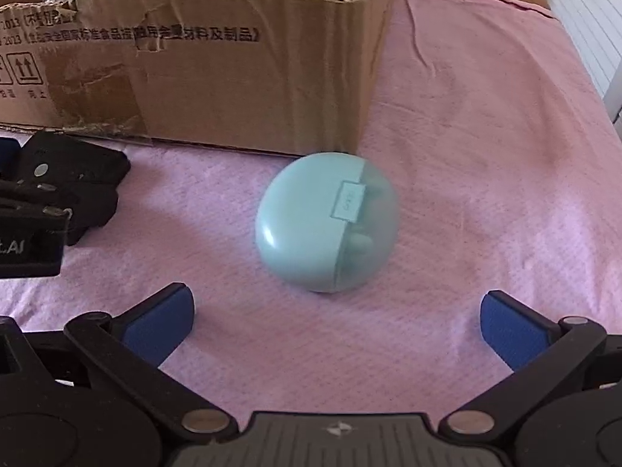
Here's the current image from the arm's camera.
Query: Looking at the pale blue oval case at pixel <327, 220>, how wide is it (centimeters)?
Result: 5.0 centimeters
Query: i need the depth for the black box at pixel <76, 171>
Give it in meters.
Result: 0.178 meters
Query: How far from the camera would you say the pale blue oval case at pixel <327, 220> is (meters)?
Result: 0.152 meters
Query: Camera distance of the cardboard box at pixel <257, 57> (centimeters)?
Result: 15.6 centimeters
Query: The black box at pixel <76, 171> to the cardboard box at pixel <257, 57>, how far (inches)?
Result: 3.9 inches
